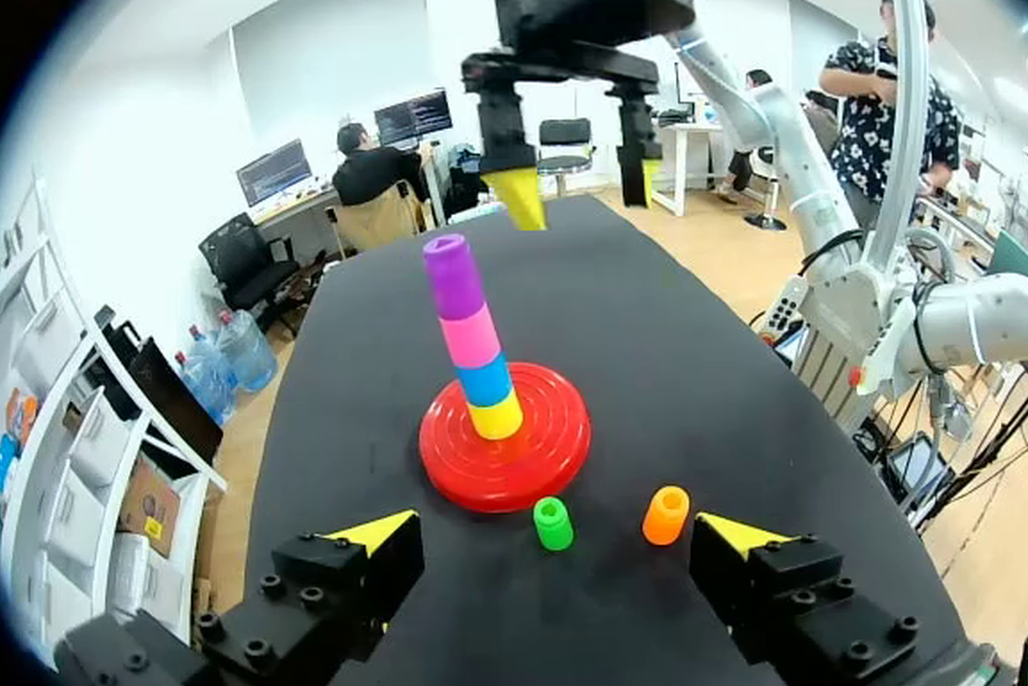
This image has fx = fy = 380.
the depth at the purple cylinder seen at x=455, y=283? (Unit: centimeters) 24.5 cm.
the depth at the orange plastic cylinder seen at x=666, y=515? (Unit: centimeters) 25.0 cm.
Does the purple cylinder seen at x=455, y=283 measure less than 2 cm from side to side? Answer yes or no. No.
